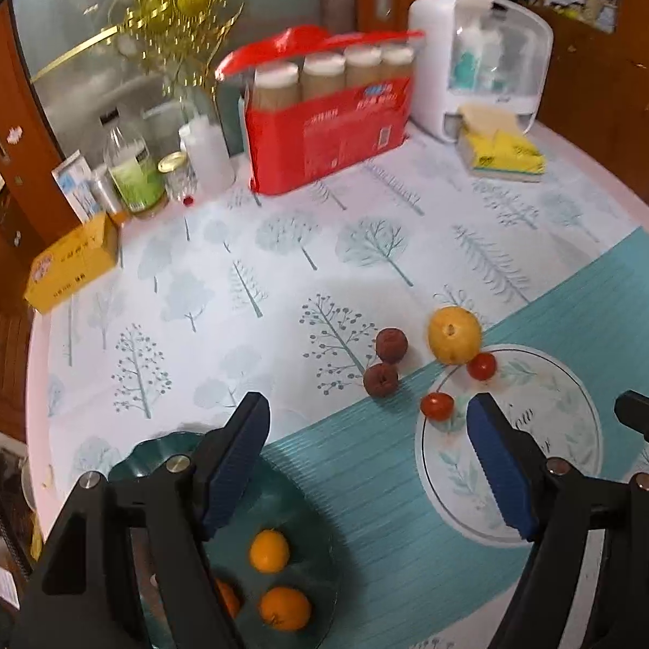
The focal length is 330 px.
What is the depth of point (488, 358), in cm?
29.7
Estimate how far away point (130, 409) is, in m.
0.284
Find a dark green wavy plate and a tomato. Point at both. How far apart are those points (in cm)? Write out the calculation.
Dark green wavy plate: at (271, 503), depth ≈ 23.6 cm
Tomato: at (436, 405), depth ≈ 27.3 cm
Gap in the image plane ≈ 15.9 cm
Depth gap = 27.3 - 23.6 = 3.7 cm
Straight-line distance = √(gap in the image plane² + depth gap²) = √(15.9² + 3.7²) = 16.3 cm
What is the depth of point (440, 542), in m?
0.226
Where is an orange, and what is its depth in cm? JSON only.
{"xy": [268, 552], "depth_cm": 19.6}
